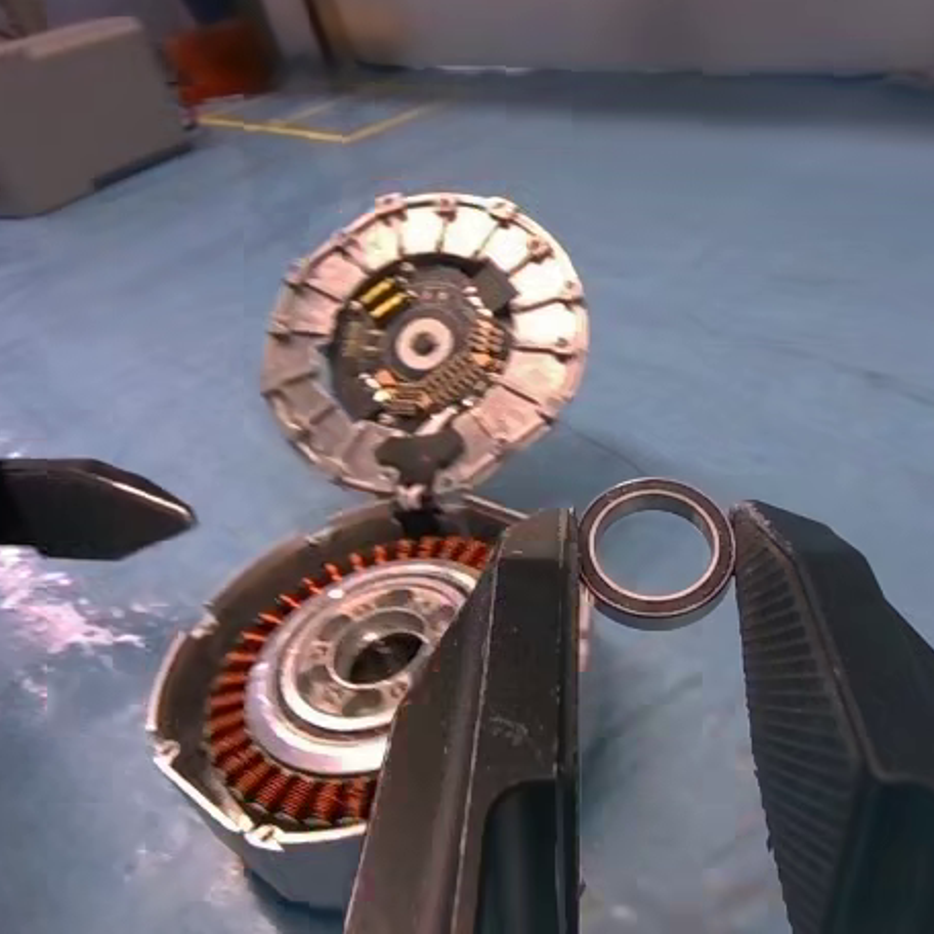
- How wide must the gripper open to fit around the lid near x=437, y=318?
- 9.1 centimeters, roughly.
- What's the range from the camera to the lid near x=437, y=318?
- It's roughly 23.3 centimeters from the lens.
